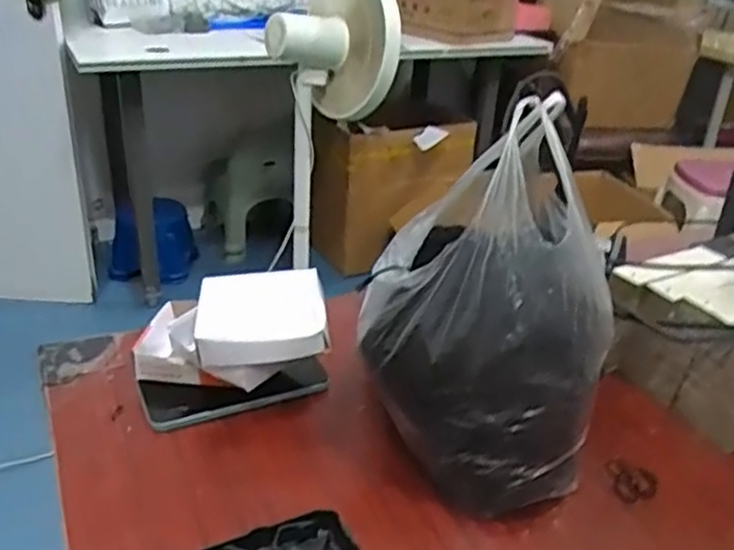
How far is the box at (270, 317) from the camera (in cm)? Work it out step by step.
Edges: (196, 317), (326, 317)
True size: about 11.2 cm
Apparent size = 326 - 196 = 130 px
Focal length: about 720 px
Distance = focal length * true size / apparent size = 720 * 11.2 / 130 = 62.0 cm
